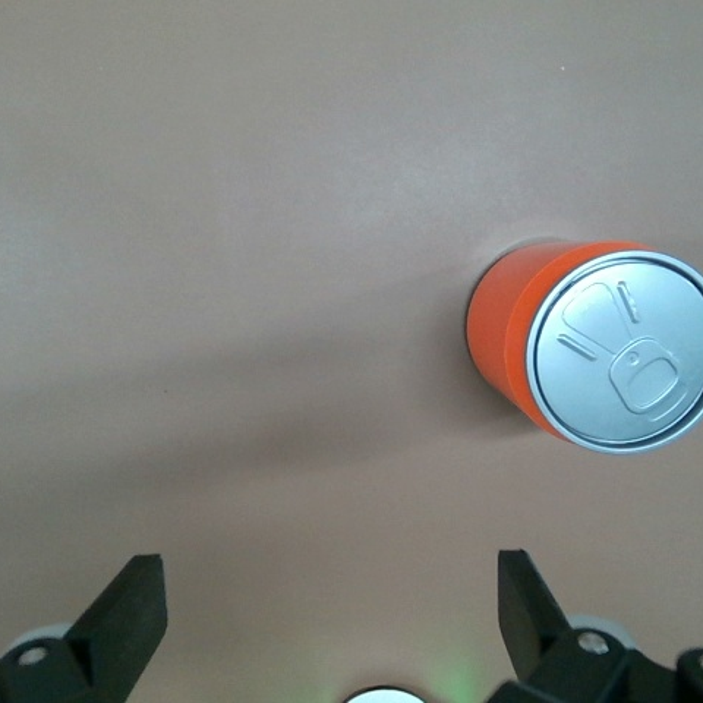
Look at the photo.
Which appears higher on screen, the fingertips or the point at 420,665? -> The fingertips.
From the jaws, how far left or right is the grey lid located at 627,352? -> 22.0cm right.
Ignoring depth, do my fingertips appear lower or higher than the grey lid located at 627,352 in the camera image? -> Lower.
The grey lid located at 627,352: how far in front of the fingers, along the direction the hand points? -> About 29.1cm.
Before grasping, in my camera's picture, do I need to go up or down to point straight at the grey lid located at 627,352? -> Up.
